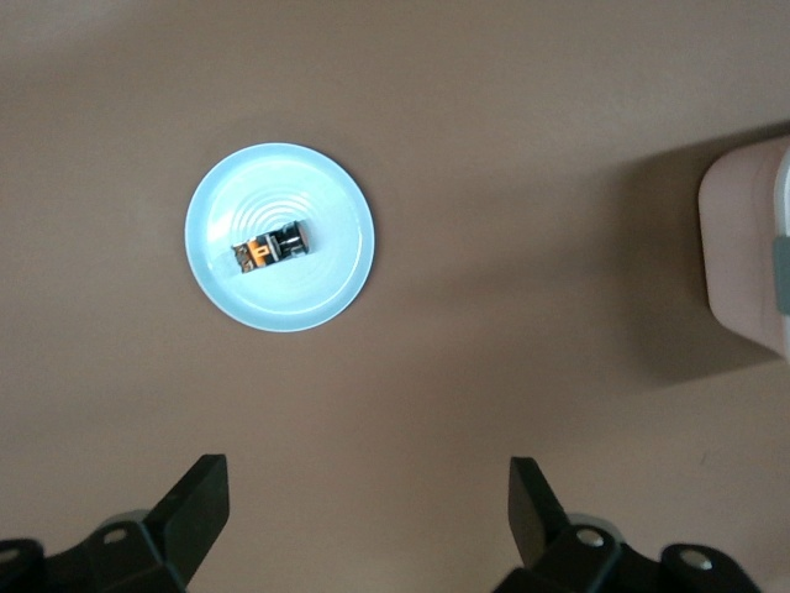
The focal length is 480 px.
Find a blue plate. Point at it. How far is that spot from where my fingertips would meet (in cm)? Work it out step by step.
Where the fingertips would meet: at (368, 482), depth ≈ 16.4 cm
Blue plate: at (267, 185), depth ≈ 47.4 cm
Ahead = object depth - fingertip depth = 47.4 - 16.4 = 31.0 cm
Right of the fingertips ≈ -12.0 cm
Down from the fingertips ≈ -17.7 cm
Distance = sqrt(ahead^2 + right^2 + down^2) = sqrt(31.0^2 + (-12.0)^2 + (-17.7)^2) = 37.7 cm
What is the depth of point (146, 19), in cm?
44.5
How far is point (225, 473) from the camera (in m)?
0.153
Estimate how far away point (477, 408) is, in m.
0.537
